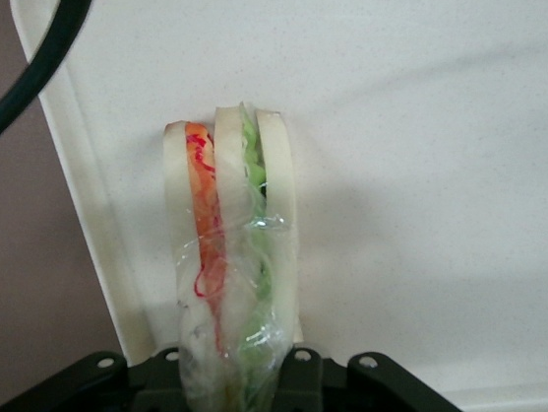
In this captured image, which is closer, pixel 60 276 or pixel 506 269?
pixel 506 269

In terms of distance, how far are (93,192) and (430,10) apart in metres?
0.173

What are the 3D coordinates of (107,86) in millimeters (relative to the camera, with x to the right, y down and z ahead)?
(-77, -56, 177)

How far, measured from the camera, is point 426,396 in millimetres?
91

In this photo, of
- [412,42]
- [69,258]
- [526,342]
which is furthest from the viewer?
[69,258]

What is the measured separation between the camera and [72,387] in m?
0.093

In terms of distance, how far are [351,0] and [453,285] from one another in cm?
13.6

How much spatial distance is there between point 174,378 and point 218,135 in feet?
0.291

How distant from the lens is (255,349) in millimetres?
112

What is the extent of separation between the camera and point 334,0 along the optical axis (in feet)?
0.520

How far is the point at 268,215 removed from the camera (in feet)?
0.468

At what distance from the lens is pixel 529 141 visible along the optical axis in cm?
16.2

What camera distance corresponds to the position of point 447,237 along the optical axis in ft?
0.576

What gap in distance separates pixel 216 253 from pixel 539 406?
18.1 cm

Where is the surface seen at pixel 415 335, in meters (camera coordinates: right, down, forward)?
(0.070, 0.064, 0.189)

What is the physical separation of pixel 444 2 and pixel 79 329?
0.797ft

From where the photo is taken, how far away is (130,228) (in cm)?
19.2

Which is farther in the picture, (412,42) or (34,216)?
(34,216)

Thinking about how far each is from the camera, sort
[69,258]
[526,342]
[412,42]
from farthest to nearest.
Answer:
[69,258] > [526,342] > [412,42]

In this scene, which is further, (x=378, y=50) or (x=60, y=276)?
(x=60, y=276)

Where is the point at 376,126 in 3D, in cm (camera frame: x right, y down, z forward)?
(4.5, -3.5, 16.8)

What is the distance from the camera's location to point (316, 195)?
17.9cm

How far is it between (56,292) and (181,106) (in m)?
0.126
